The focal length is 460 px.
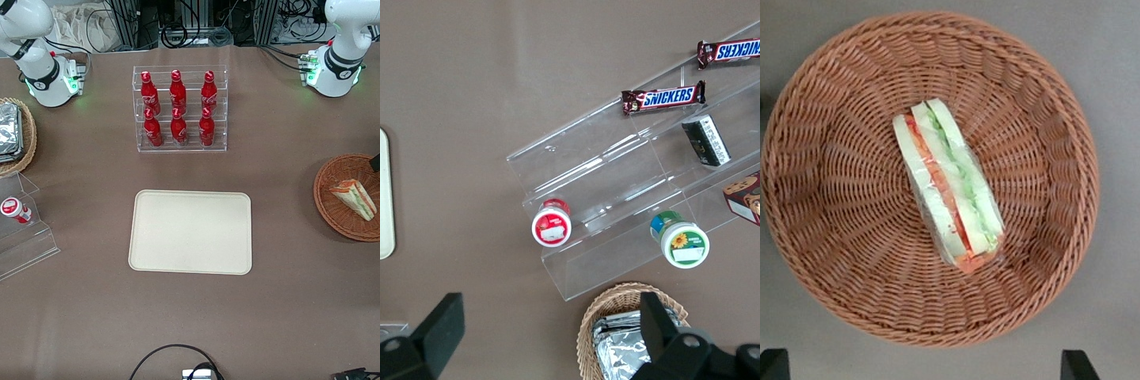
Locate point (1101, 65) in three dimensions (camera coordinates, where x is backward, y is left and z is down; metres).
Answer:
(-0.410, -0.134, -0.111)

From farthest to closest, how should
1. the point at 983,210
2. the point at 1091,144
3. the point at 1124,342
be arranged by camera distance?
the point at 1124,342 → the point at 1091,144 → the point at 983,210

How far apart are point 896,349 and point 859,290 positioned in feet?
0.31

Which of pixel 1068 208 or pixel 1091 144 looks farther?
pixel 1068 208

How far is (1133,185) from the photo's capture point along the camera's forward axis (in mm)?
429

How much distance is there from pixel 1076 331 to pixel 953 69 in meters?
0.29

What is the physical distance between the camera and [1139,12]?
1.304ft

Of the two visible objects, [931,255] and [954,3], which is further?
[931,255]

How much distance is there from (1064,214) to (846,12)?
26.7 centimetres

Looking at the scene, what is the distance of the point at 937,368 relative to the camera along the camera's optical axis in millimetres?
496

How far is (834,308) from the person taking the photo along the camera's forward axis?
43.0 cm

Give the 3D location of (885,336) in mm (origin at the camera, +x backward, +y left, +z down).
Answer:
(-429, 60, 138)

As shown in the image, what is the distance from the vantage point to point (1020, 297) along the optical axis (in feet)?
1.37

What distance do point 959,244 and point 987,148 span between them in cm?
12.4

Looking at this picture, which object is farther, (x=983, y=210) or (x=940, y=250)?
(x=940, y=250)

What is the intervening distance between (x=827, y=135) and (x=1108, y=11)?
0.28 metres

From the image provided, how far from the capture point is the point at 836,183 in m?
0.45

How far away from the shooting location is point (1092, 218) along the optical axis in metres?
0.38

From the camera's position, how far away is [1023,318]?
411mm

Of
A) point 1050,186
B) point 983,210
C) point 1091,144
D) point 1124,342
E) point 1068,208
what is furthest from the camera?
point 1124,342

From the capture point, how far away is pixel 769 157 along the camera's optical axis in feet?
1.32

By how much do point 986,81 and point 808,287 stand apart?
248 mm

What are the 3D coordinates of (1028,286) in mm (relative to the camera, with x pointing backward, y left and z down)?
(-417, -72, 88)
